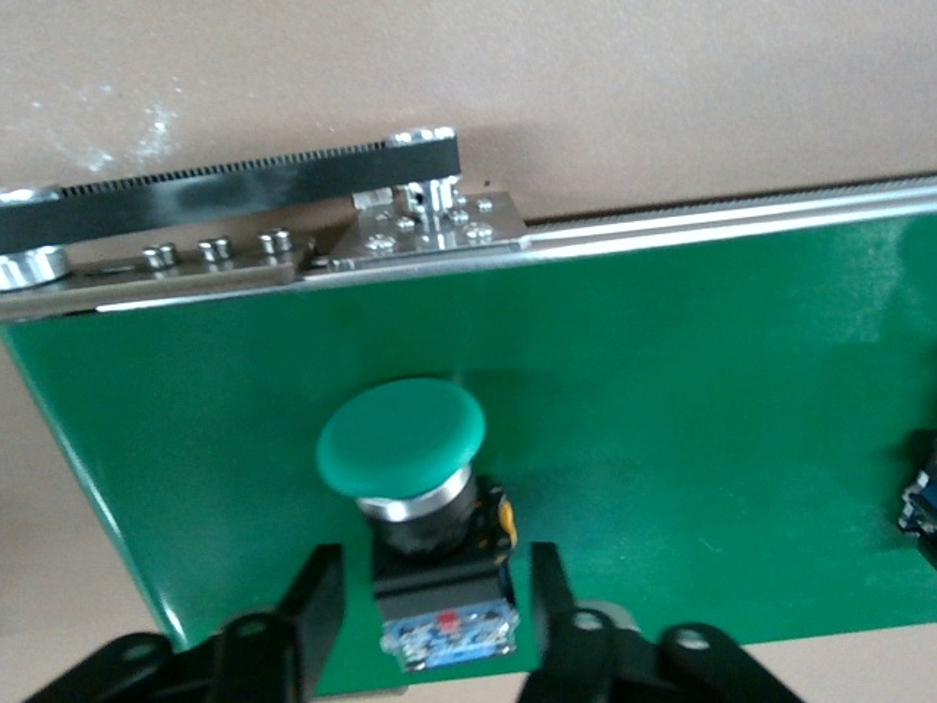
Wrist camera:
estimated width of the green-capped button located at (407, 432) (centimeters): 4.1
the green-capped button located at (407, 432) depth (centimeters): 13.4
